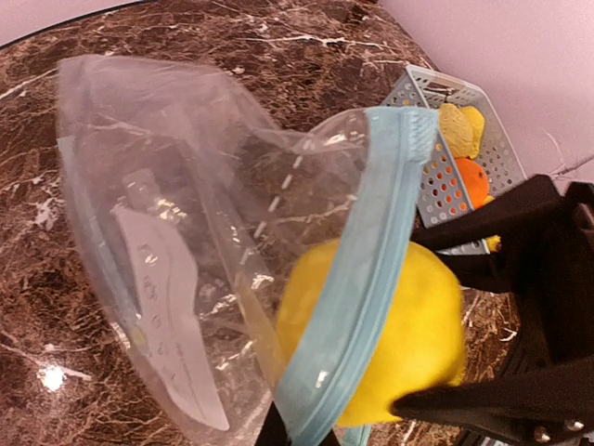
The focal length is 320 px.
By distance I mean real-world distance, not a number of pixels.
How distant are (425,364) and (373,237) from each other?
0.041 metres

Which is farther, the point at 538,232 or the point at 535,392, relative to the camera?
the point at 538,232

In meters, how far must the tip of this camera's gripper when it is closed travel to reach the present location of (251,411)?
0.160

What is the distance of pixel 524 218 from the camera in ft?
0.339

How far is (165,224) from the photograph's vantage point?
0.244 meters

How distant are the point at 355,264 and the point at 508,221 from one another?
2.91 inches

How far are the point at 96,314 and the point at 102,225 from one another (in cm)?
7.2

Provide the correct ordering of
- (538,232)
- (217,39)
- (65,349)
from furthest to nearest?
(217,39) → (65,349) → (538,232)

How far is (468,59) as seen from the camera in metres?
0.554

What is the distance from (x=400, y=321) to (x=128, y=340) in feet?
0.693

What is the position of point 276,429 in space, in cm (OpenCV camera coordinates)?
(-0.3, 4.9, 6.5)

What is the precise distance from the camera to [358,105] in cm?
40.7

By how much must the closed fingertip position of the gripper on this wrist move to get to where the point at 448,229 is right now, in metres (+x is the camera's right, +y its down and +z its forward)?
(0.061, -0.052, 0.024)

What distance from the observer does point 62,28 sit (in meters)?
0.272

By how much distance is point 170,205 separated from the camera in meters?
0.249

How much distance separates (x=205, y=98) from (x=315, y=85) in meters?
0.152

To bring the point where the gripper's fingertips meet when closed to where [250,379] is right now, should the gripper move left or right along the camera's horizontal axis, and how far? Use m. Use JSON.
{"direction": "left", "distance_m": 0.032}

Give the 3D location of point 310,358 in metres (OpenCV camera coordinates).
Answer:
(0.006, 0.034, 0.077)

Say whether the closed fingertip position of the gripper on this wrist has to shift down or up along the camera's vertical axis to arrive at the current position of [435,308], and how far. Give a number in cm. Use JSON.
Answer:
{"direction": "up", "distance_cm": 2.8}

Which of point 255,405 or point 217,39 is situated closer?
point 255,405

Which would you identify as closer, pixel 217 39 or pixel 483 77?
pixel 217 39

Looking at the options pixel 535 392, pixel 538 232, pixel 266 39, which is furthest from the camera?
pixel 266 39

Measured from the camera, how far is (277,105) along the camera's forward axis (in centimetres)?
35.0

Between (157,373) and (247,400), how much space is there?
7.3 cm

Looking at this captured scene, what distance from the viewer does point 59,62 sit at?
259mm

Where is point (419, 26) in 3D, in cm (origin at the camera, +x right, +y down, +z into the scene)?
(30.4, -45.7, 59.7)

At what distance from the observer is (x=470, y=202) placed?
303mm
